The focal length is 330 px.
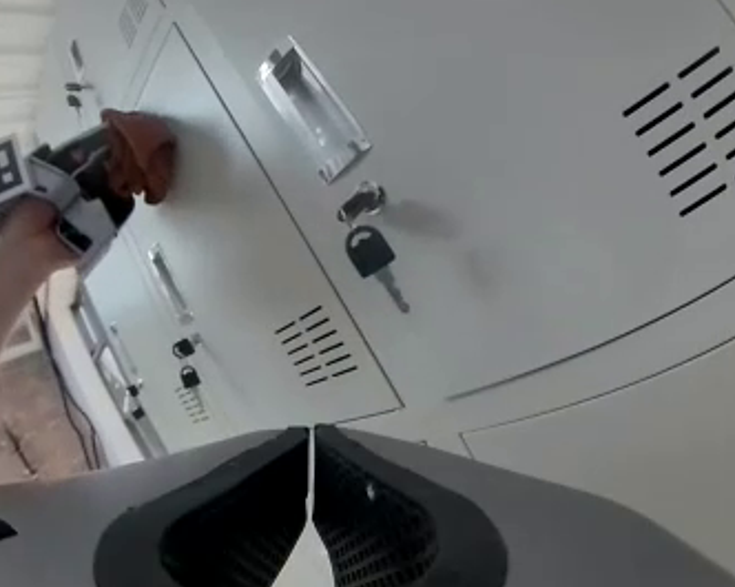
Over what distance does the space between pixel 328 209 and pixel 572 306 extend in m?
0.162

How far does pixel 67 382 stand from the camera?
9.927ft

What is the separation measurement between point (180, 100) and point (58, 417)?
15.573 feet

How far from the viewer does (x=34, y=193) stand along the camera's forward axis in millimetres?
188

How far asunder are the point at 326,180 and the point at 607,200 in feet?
0.546

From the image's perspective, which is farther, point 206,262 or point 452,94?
point 206,262

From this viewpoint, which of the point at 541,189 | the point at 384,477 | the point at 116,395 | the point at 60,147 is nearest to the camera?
the point at 384,477

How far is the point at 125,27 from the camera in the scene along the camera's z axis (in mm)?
274

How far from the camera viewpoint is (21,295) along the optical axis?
0.667 ft

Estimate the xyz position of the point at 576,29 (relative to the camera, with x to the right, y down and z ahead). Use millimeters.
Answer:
(109, -125, 129)

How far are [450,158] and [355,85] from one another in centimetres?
7.7

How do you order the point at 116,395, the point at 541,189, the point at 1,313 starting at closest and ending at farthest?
the point at 541,189
the point at 1,313
the point at 116,395

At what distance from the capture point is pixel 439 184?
18.8 cm

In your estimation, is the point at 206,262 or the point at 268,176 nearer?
the point at 268,176

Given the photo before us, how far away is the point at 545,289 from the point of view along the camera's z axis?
17.9cm

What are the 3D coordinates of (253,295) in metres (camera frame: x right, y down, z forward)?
(-0.104, 0.003, 0.294)

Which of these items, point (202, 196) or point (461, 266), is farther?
point (202, 196)

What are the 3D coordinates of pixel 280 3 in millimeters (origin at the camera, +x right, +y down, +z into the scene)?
(-55, -212, 188)

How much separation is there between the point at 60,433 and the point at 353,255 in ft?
16.039

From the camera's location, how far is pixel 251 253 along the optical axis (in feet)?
0.912

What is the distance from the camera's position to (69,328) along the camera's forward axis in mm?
3117

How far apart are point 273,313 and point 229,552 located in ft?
0.760

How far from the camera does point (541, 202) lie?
6.56 inches
